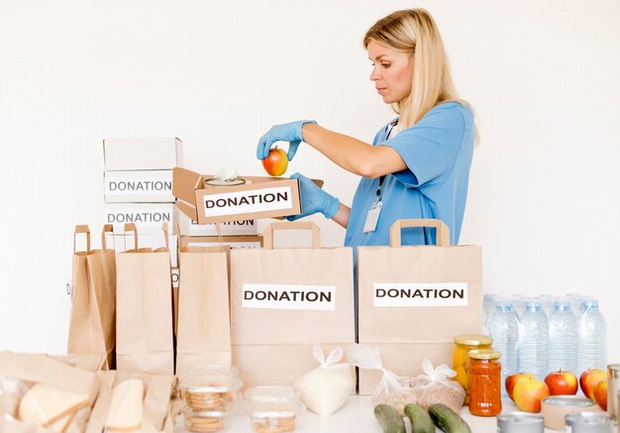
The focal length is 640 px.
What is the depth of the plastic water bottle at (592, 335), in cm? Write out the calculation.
Endpoints: (592, 299), (592, 368)
True span ≈ 17.1 cm
Span in the image = 368 - 299 = 69 px
Distance = focal length × true span / span in the image = 640 × 17.1 / 69 = 158.6 cm
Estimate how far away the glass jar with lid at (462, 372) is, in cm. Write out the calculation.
Endpoints: (492, 339), (464, 402)
True span ≈ 14.0 cm
Span in the image = √((492 - 464)² + (402 - 339)²) = 69 px
Distance = focal length × true span / span in the image = 640 × 14.0 / 69 = 129.9 cm
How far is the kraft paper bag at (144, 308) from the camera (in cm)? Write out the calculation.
Endpoints: (134, 223), (133, 372)
True span ≈ 30.7 cm
Span in the image = √((134 - 133)² + (372 - 223)²) = 149 px
Distance = focal length × true span / span in the image = 640 × 30.7 / 149 = 131.9 cm
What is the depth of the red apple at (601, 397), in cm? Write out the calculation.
Endpoints: (603, 380), (603, 410)
True span ≈ 5.6 cm
Span in the image = 410 - 380 = 30 px
Distance = focal length × true span / span in the image = 640 × 5.6 / 30 = 119.5 cm
